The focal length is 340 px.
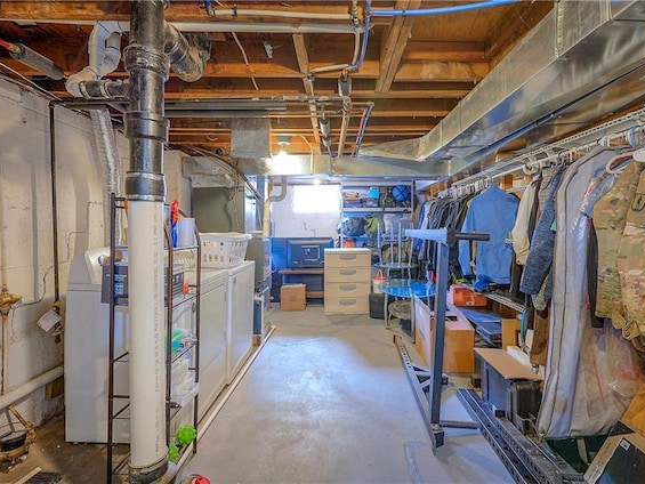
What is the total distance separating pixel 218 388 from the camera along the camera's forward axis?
2619 millimetres

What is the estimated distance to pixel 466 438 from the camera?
2.08m

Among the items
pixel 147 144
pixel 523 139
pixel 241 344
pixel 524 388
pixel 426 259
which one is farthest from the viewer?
pixel 426 259

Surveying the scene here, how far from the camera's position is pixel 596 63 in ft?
4.10

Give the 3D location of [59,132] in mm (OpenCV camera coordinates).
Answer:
(-1858, -773, 2473)

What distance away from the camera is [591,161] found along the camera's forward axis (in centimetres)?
160

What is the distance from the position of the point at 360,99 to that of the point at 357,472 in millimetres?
2423

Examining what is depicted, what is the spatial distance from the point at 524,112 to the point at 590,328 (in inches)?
46.4

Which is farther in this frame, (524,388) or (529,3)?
(524,388)

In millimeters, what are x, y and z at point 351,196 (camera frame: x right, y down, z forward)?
(552, -852, 6333)

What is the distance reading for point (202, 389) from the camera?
7.62ft

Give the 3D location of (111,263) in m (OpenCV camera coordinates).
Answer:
(-0.98, 0.10, 1.61)

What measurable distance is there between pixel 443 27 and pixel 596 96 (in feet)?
2.80

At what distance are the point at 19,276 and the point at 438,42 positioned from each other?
116 inches

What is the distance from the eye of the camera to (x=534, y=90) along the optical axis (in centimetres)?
154

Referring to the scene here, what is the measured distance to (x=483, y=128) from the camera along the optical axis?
2.18 meters

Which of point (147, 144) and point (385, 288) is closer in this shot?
point (147, 144)

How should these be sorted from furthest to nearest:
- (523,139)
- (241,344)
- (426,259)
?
(426,259) > (241,344) > (523,139)

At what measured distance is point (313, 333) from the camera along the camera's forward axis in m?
4.19

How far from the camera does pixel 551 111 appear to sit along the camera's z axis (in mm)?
1886

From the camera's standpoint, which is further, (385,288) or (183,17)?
(385,288)

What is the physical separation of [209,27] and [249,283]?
2.31 metres

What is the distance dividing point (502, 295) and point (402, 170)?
6.47 feet
